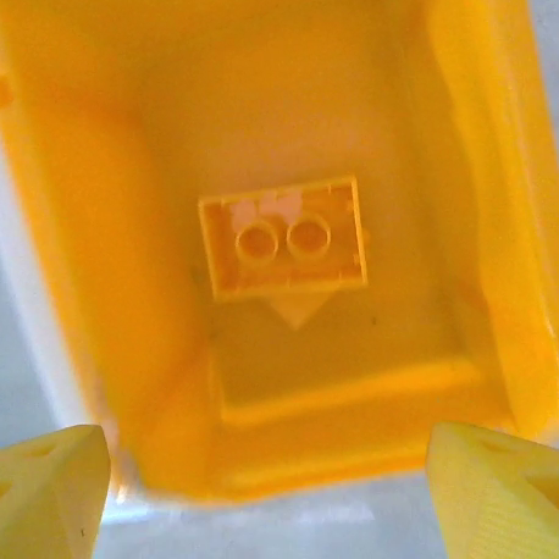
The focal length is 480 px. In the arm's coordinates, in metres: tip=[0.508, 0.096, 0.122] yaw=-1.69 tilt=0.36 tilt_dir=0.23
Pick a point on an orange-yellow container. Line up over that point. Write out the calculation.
Orange-yellow container: pixel (497, 155)
Spot straight below the gripper: (296, 325)
Error right in the picture ≈ 0.052 m
Error up in the picture ≈ 0.058 m
Picture right, in the arm's axes = (cos(yaw), sin(yaw)) = (cos(-1.69), sin(-1.69)) = (-0.119, -0.993)
Picture up, in the arm's axes = (-sin(yaw), cos(yaw)) = (0.993, -0.119)
Move = error right × picture right + error up × picture up = 0.052 × (-0.119, -0.993) + 0.058 × (0.993, -0.119) = (0.051, -0.059) m
Goal = tip + move = (0.508, 0.096) + (0.051, -0.059) = (0.559, 0.037) m
Distance to move = √(0.051² + (-0.059)²) = 0.078 m
Lined up before the move (within 0.02 m)? 0.078 ≥ 0.02, so no
